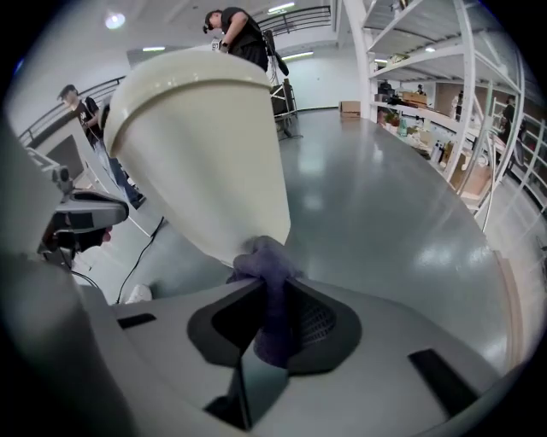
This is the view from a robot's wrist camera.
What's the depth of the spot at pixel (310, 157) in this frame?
approx. 0.807 m
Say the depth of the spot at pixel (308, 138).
approx. 1.153 m
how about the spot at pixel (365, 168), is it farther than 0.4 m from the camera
yep
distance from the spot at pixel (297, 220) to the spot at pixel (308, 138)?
approx. 1.085 m
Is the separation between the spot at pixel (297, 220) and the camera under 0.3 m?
nope
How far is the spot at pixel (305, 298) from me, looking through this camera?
approx. 0.078 m
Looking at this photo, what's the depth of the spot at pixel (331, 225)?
approx. 0.392 m
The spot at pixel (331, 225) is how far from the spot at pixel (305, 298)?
approx. 0.353 m
